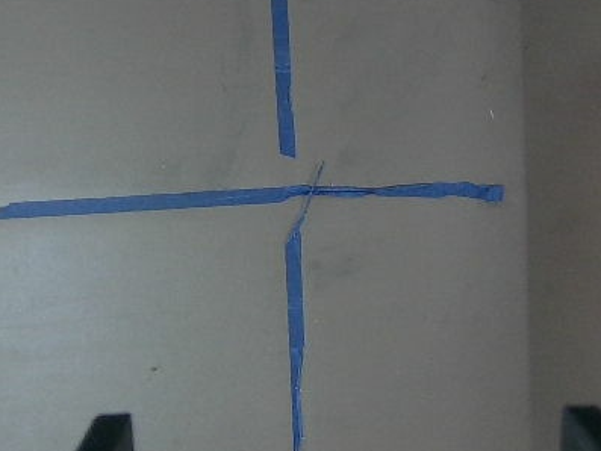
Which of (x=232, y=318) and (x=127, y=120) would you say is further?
(x=232, y=318)

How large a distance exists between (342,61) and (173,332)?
0.202 m

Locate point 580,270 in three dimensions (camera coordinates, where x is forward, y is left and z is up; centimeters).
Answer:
(46.1, -18.1, -2.9)

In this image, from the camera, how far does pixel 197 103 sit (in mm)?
423

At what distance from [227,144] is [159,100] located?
4.9 centimetres

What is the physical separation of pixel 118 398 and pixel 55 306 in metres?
0.073

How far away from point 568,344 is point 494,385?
5.6 cm

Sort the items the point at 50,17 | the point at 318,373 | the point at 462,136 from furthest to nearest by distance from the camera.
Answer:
the point at 318,373 > the point at 462,136 > the point at 50,17

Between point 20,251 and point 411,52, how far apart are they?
0.890 feet

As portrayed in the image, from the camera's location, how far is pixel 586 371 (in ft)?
1.563

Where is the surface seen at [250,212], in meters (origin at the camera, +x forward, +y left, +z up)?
(0.440, 0.031, 0.008)

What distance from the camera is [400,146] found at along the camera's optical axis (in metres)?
0.436

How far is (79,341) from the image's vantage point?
45.2cm

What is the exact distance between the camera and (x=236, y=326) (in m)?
0.455

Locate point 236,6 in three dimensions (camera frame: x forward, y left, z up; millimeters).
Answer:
(412, 38, 131)

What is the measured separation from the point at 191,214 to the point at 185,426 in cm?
14.1

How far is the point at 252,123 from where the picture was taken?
42.8 cm

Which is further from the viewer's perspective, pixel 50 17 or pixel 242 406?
pixel 242 406

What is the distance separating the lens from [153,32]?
0.412m

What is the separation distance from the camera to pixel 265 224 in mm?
442

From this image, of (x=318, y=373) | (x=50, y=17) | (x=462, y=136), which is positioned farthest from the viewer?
(x=318, y=373)

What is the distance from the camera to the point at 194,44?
415mm

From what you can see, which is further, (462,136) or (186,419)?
(186,419)
